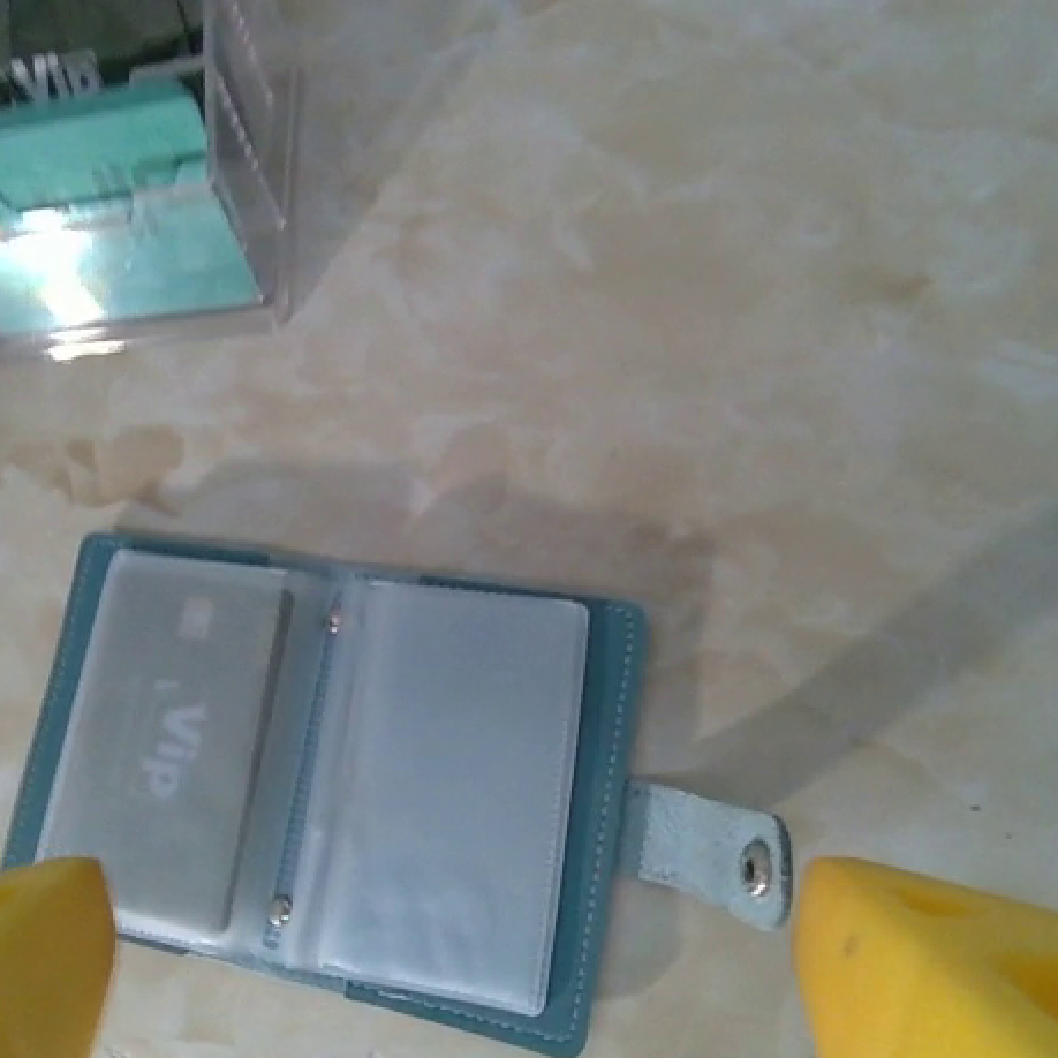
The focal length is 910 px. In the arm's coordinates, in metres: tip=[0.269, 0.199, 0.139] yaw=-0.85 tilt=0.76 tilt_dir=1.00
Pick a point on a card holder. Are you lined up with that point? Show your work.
Card holder: at (462, 807)
Going straight down, the gripper lands at: (586, 857)
Error right in the picture ≈ -0.028 m
Error up in the picture ≈ 0.011 m
Picture right, in the arm's axes = (cos(yaw), sin(yaw)) = (cos(-0.85), sin(-0.85)) = (0.660, -0.751)
Picture up, in the arm's axes = (-sin(yaw), cos(yaw)) = (0.751, 0.660)
Move = error right × picture right + error up × picture up = -0.028 × (0.660, -0.751) + 0.011 × (0.751, 0.660) = (-0.010, 0.028) m
New position = tip + move = (0.269, 0.199) + (-0.010, 0.028) = (0.259, 0.227) m
Length of the move = √((-0.010)² + 0.028²) = 0.030 m
Lined up (within 0.02 m)? 0.030 ≥ 0.02, so no
